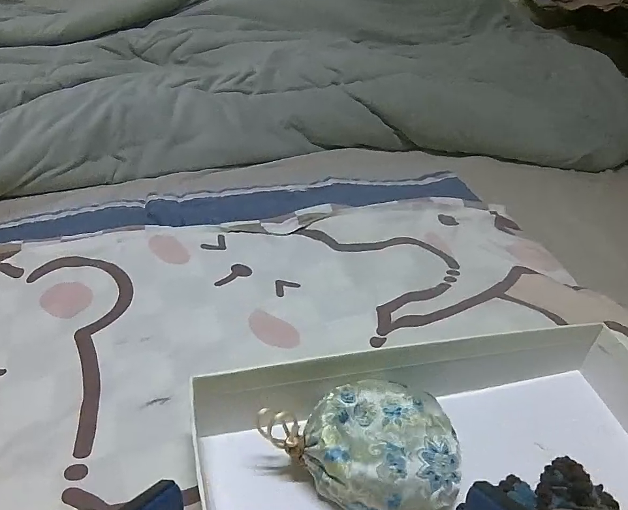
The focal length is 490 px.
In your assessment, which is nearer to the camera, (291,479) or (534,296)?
(291,479)

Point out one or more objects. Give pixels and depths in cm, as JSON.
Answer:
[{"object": "bear-print blanket", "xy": [32, 355], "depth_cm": 29.8}, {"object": "white box", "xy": [391, 365], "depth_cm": 28.6}, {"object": "grey duvet", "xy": [195, 94], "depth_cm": 62.9}, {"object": "floral brocade pouch", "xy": [384, 460], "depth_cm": 23.0}]

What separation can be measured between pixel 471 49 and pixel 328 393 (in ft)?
3.051

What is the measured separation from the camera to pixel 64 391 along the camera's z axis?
0.909 feet

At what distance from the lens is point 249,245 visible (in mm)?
447

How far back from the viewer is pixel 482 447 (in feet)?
0.911

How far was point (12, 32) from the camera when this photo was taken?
0.673 meters

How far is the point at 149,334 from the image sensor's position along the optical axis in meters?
0.334

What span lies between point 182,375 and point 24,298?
0.526ft

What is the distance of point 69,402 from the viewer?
0.271 m

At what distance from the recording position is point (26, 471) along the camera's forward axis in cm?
22.4

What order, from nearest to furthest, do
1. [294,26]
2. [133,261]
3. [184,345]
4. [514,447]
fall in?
[514,447]
[184,345]
[133,261]
[294,26]

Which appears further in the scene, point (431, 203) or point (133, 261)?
point (431, 203)

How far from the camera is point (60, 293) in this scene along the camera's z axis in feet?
1.166

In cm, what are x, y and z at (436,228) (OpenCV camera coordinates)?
(12.9, -3.1, 51.1)

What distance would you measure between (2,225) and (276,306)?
0.322 m

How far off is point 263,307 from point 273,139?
350mm

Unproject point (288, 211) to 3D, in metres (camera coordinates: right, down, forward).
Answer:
(-0.026, -0.046, 0.514)
